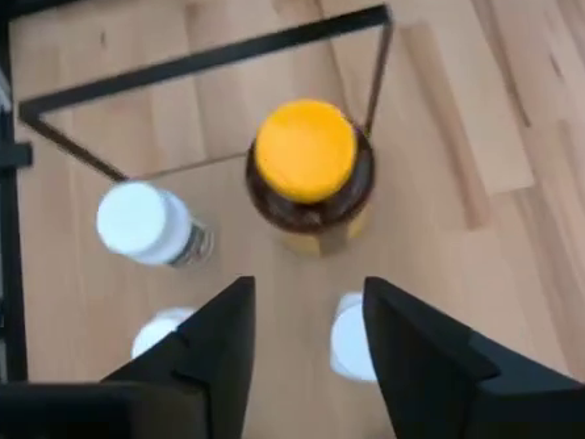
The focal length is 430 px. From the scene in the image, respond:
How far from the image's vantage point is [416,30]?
1.340ft

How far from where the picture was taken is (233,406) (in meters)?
0.076

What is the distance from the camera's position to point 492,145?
378mm

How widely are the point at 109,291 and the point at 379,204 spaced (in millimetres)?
254

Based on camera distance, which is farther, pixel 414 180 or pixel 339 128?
pixel 414 180

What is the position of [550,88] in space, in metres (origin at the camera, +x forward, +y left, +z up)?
(0.384, -0.226, 0.115)

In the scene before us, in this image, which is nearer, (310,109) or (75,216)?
(310,109)

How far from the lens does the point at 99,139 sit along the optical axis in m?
0.417

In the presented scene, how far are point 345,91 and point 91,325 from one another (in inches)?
12.43

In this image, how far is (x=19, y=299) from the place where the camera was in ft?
1.281

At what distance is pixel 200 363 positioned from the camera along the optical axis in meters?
0.063

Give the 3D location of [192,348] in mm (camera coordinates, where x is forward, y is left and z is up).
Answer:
(68, 16, -21)

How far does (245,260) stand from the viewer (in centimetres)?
33.5

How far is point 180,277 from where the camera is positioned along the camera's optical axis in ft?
1.215

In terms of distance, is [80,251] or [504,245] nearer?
[504,245]

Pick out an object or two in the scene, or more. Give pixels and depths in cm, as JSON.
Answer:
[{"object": "yellow jar", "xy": [306, 164], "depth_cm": 20.1}]

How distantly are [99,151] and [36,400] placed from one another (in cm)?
42.4

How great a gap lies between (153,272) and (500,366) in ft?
1.161
